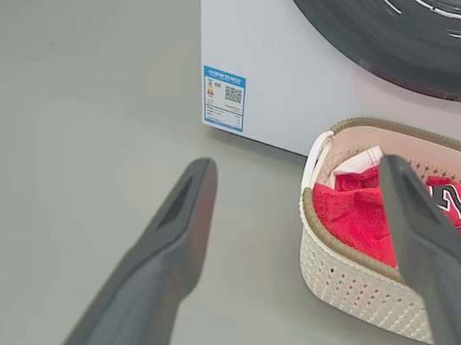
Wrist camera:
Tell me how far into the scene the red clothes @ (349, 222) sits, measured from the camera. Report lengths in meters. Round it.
0.49m

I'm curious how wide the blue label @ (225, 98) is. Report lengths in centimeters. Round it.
7cm

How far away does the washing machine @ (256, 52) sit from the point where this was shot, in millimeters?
562mm

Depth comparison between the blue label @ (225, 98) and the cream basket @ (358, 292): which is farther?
the blue label

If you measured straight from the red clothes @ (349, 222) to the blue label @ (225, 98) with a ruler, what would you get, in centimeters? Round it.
26cm

